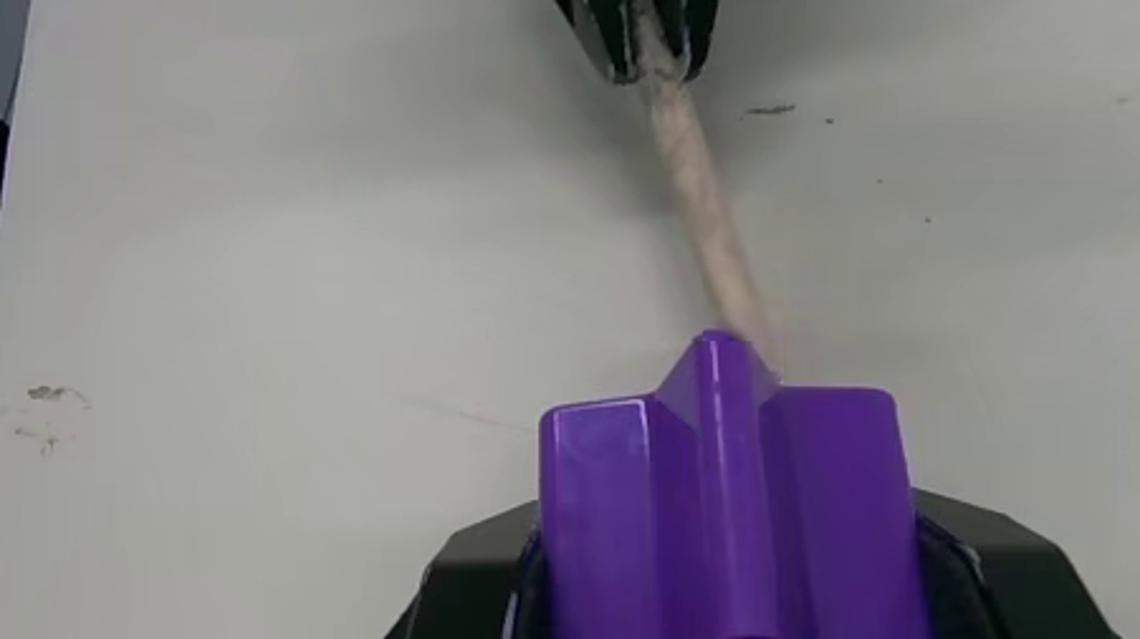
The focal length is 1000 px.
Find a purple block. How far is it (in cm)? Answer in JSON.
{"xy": [731, 556], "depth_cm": 7.3}
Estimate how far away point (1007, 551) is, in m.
0.074
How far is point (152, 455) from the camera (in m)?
0.107
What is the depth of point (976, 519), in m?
0.082
